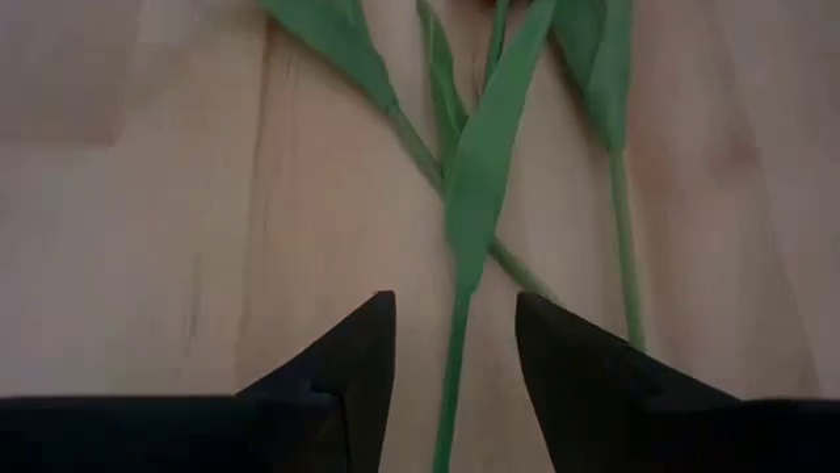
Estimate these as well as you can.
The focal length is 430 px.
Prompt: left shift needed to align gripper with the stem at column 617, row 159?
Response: nope

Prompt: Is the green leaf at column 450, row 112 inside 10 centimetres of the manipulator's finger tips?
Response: yep

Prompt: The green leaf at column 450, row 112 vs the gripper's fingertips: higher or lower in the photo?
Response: higher

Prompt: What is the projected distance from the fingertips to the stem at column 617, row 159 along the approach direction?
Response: about 6.1 centimetres

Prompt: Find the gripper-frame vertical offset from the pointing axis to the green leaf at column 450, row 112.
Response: up: 4.6 centimetres

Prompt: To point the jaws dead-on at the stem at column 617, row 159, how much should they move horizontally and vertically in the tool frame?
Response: right: 6.2 centimetres, up: 3.0 centimetres

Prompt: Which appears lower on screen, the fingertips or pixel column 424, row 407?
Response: pixel column 424, row 407

